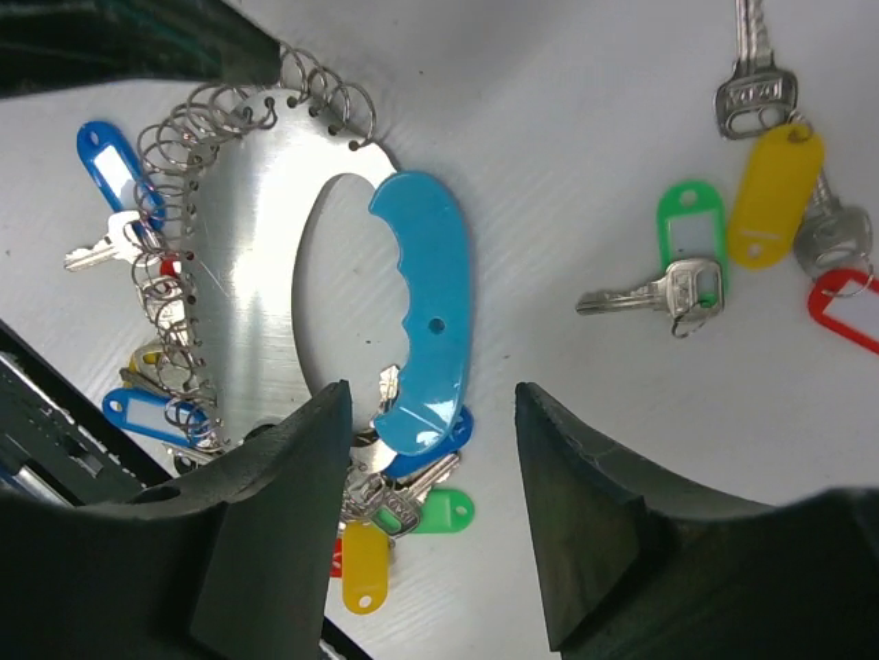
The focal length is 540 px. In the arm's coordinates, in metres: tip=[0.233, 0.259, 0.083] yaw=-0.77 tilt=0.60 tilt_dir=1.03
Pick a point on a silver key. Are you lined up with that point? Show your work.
Silver key: pixel (756, 102)
Spot straight below the gripper: (459, 326)
Error right in the image ≈ 0.097 m
Error up in the image ≈ 0.081 m
Image right, in the arm's axes = (cos(yaw), sin(yaw)) = (cos(-0.77), sin(-0.77)) = (0.718, -0.696)
Image up, in the arm's axes = (-sin(yaw), cos(yaw)) = (0.696, 0.718)
Move = error right × image right + error up × image up = 0.097 × (0.718, -0.696) + 0.081 × (0.696, 0.718) = (0.126, -0.009) m
Target = tip + move = (0.233, 0.259) + (0.126, -0.009) = (0.359, 0.250) m
Length of the move = √(0.126² + (-0.009)²) = 0.126 m
Lined up (within 0.02 m)? 0.126 ≥ 0.02, so no
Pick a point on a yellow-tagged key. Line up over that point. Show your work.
Yellow-tagged key: pixel (786, 161)
Spot straight below the gripper: (459, 326)
Error right in the image ≈ 0.108 m
Error up in the image ≈ 0.062 m
Image right, in the arm's axes = (cos(yaw), sin(yaw)) = (cos(-0.77), sin(-0.77)) = (0.718, -0.696)
Image up, in the arm's axes = (-sin(yaw), cos(yaw)) = (0.696, 0.718)
Move = error right × image right + error up × image up = 0.108 × (0.718, -0.696) + 0.062 × (0.696, 0.718) = (0.121, -0.031) m
Target = tip + move = (0.233, 0.259) + (0.121, -0.031) = (0.354, 0.228) m
Length of the move = √(0.121² + (-0.031)²) = 0.125 m
Lined up already (within 0.02 m)? 0.125 ≥ 0.02, so no
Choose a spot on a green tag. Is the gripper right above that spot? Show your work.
Green tag: pixel (691, 223)
Spot straight below the gripper: (459, 326)
Error right in the image ≈ 0.083 m
Error up in the image ≈ 0.041 m
Image right, in the arm's axes = (cos(yaw), sin(yaw)) = (cos(-0.77), sin(-0.77)) = (0.718, -0.696)
Image up, in the arm's axes = (-sin(yaw), cos(yaw)) = (0.696, 0.718)
Move = error right × image right + error up × image up = 0.083 × (0.718, -0.696) + 0.041 × (0.696, 0.718) = (0.088, -0.028) m
Target = tip + move = (0.233, 0.259) + (0.088, -0.028) = (0.321, 0.231) m
Length of the move = √(0.088² + (-0.028)²) = 0.092 m
Lined up (within 0.02 m)? 0.092 ≥ 0.02, so no
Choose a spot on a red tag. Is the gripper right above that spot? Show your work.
Red tag: pixel (853, 316)
Spot straight below the gripper: (459, 326)
Error right in the image ≈ 0.142 m
Error up in the image ≈ 0.008 m
Image right, in the arm's axes = (cos(yaw), sin(yaw)) = (cos(-0.77), sin(-0.77)) = (0.718, -0.696)
Image up, in the arm's axes = (-sin(yaw), cos(yaw)) = (0.696, 0.718)
Move = error right × image right + error up × image up = 0.142 × (0.718, -0.696) + 0.008 × (0.696, 0.718) = (0.108, -0.093) m
Target = tip + move = (0.233, 0.259) + (0.108, -0.093) = (0.341, 0.166) m
Length of the move = √(0.108² + (-0.093)²) = 0.143 m
Lined up (within 0.02 m)? 0.143 ≥ 0.02, so no
